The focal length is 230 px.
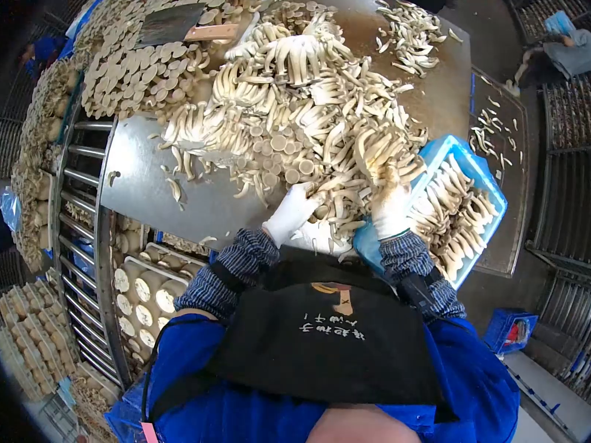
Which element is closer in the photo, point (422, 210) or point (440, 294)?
point (440, 294)

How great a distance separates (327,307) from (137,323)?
1045mm

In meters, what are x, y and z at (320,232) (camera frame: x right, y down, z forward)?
(0.069, 0.031, 0.637)

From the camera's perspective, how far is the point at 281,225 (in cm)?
43.6

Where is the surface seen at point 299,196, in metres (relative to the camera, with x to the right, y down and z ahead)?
(0.007, -0.049, 0.450)

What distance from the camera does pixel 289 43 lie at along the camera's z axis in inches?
14.91

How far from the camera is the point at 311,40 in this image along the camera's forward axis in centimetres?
39.9

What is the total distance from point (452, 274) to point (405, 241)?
0.916ft

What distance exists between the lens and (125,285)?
0.809 m

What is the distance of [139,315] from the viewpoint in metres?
0.818

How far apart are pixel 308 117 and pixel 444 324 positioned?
530 mm

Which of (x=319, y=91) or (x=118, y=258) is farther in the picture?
(x=118, y=258)

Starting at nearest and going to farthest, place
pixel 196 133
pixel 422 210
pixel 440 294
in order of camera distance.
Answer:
pixel 440 294
pixel 196 133
pixel 422 210

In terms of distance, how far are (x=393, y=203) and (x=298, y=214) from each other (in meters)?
0.181

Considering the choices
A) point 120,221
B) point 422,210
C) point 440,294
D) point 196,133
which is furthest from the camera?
point 120,221

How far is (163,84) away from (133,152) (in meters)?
0.437

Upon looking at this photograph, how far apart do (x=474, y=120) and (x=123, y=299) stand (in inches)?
71.38

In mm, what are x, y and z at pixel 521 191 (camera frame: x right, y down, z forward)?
(1078, -150, 667)

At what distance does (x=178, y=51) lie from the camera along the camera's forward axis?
0.316m

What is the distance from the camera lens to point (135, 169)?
2.118 ft

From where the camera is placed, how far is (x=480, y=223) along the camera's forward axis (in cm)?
49.3

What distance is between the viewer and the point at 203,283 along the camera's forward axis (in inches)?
14.74
